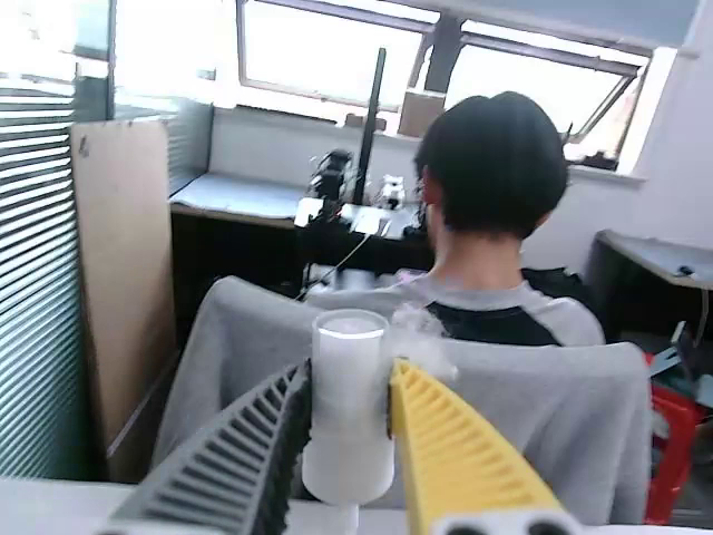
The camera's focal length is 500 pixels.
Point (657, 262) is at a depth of 1.82 meters.
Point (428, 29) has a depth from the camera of 1.95 meters.
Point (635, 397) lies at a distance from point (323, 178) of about 0.72 meters.
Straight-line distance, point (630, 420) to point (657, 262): 1.58 meters.
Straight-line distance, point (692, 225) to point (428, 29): 1.41 meters.
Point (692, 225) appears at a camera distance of 2.18 meters.
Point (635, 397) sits 0.49 meters from the camera.
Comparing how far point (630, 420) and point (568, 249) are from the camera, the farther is point (568, 249).
